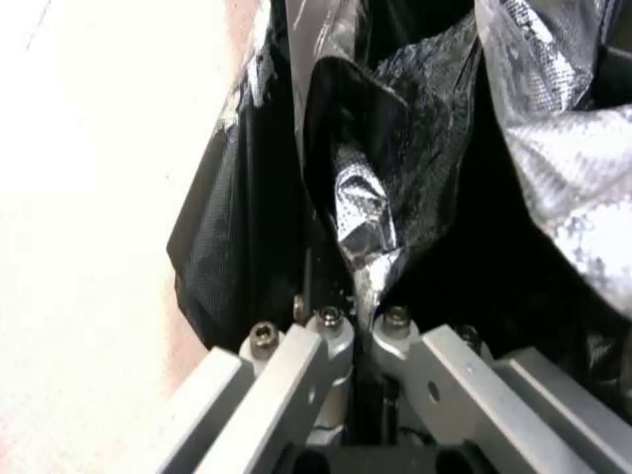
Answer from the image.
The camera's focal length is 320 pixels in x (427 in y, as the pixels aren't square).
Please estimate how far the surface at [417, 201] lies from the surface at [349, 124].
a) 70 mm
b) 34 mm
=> b
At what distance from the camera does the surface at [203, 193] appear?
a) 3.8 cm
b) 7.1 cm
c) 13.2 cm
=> c
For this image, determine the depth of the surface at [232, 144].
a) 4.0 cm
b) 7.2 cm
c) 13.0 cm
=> c
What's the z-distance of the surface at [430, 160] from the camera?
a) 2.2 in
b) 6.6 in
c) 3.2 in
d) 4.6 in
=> d
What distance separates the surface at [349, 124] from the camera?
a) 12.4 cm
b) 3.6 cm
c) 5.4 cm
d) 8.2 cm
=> a
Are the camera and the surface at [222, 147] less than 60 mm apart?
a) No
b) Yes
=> a
